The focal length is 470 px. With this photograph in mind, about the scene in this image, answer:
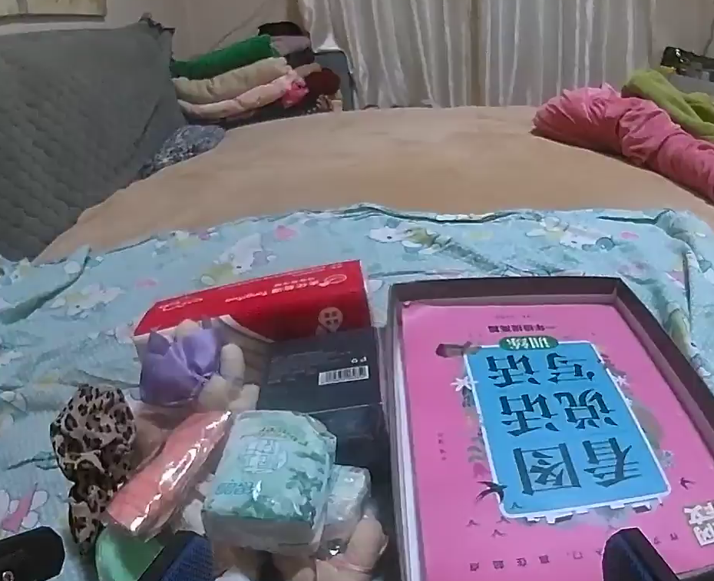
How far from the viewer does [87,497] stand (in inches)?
8.98

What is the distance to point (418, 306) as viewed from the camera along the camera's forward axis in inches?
17.08

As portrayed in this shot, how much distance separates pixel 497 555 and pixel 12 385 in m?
0.511

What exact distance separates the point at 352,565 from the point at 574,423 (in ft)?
0.609

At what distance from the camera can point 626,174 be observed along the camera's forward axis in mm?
863

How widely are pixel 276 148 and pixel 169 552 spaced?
4.220ft

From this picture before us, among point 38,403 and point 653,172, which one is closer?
point 38,403

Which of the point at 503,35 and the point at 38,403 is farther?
the point at 503,35

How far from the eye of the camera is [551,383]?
0.335 m

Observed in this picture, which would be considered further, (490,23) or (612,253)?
(490,23)

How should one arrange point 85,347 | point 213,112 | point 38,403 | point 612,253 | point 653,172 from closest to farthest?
point 38,403 < point 85,347 < point 612,253 < point 653,172 < point 213,112

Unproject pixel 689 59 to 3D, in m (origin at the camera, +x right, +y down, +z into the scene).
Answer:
(2.154, -1.774, 2.414)

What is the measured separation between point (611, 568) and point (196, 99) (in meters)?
2.146

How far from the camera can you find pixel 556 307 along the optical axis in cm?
42.6

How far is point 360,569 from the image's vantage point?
0.658 feet

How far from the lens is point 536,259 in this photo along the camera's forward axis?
21.22 inches

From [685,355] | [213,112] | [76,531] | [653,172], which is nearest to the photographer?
[76,531]

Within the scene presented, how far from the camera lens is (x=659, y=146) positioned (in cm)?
86.3

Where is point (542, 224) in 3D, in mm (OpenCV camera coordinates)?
(255, -102, 631)

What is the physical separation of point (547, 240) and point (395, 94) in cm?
250.4

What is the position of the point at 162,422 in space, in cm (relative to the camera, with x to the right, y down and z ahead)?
(-13.2, 8.1, 29.1)

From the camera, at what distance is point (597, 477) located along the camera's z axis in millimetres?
251

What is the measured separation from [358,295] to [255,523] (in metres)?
0.177
